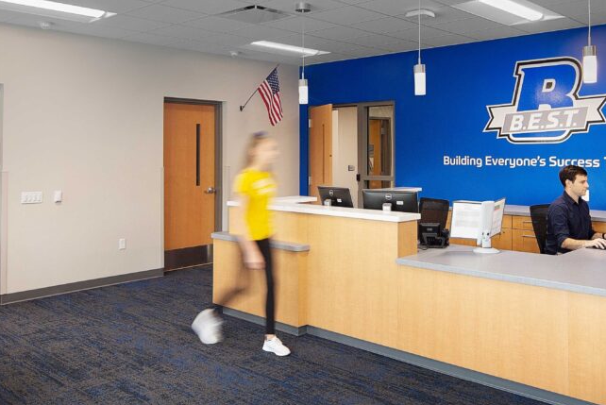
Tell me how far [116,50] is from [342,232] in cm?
411

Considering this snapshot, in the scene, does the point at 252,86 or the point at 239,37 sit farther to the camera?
the point at 252,86

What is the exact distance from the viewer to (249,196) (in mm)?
4525

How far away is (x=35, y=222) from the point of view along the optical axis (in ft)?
22.8

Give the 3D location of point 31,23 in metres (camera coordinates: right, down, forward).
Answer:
(-2.70, -1.79, 6.67)

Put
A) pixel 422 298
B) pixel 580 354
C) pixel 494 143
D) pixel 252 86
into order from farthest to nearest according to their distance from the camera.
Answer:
pixel 252 86 > pixel 494 143 > pixel 422 298 > pixel 580 354

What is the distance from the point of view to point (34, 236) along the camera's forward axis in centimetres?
695

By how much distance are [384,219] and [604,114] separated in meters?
3.17

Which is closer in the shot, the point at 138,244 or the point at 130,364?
the point at 130,364

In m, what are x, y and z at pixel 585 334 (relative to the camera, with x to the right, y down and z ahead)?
(1.58, 0.74, 3.29)

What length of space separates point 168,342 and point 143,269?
9.59 feet

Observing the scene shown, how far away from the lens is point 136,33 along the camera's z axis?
7111 millimetres

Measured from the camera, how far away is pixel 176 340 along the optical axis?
516 centimetres

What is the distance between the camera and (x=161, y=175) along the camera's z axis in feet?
26.2

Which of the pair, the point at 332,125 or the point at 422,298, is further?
the point at 332,125

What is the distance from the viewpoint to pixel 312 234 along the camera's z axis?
5142mm

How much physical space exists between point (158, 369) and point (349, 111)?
713 centimetres

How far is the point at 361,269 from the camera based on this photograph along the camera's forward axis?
15.4 ft

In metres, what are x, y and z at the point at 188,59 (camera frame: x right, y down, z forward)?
(-1.43, -1.80, 8.18)

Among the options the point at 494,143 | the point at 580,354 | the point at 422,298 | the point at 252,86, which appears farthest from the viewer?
the point at 252,86

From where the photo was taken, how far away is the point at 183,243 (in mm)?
8495

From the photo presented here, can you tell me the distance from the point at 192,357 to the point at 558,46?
191 inches

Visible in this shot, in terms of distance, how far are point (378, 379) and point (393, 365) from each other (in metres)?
0.29
